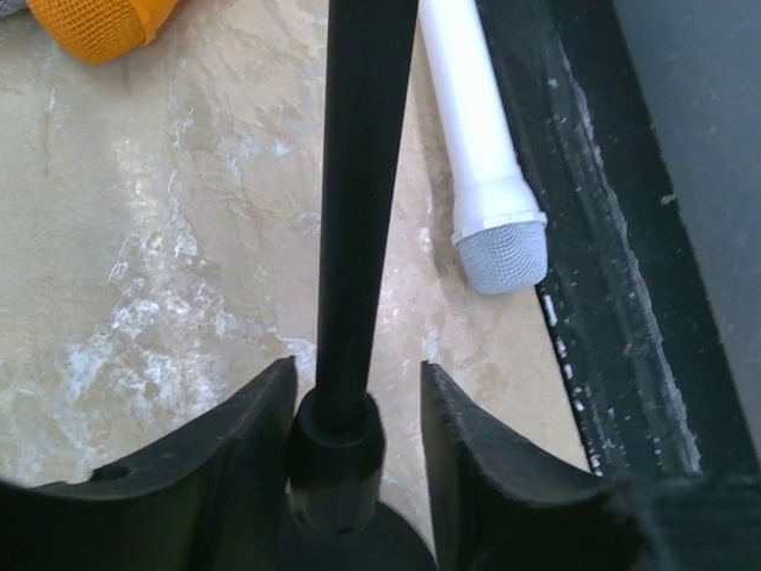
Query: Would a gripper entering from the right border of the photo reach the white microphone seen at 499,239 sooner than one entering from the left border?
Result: yes
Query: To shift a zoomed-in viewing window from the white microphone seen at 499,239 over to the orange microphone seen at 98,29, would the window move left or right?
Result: left
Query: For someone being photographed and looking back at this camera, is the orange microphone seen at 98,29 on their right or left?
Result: right
